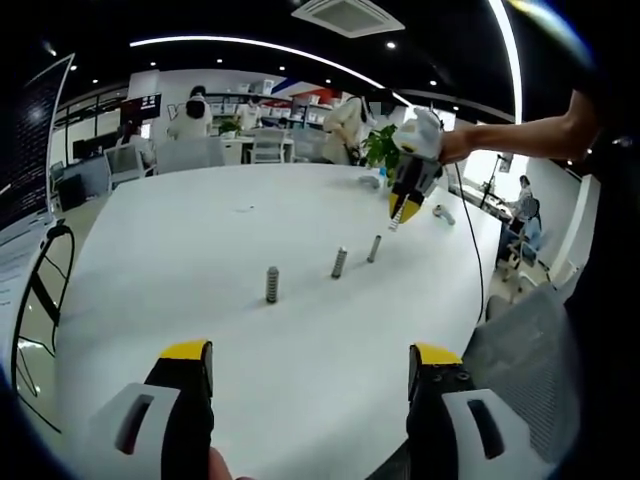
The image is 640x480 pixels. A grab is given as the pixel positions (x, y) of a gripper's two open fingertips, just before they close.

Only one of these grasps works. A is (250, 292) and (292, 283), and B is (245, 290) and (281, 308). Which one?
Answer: A

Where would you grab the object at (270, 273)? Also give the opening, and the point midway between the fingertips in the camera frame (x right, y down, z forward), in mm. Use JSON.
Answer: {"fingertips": [[255, 279], [290, 294]], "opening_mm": 55, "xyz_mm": [-58, 51, 281]}

